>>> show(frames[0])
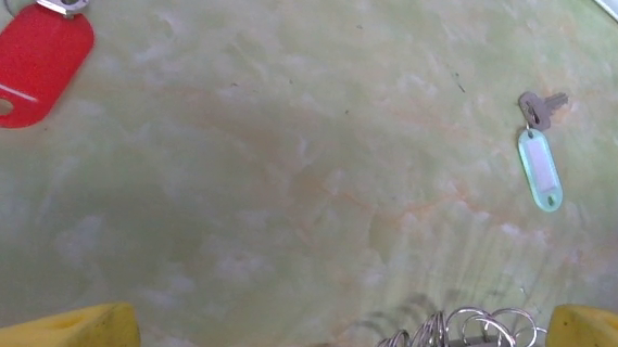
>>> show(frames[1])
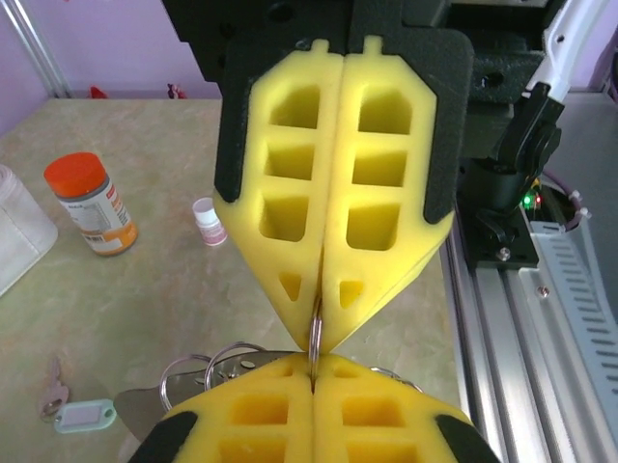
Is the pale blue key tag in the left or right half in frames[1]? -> left
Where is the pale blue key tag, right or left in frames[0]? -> right
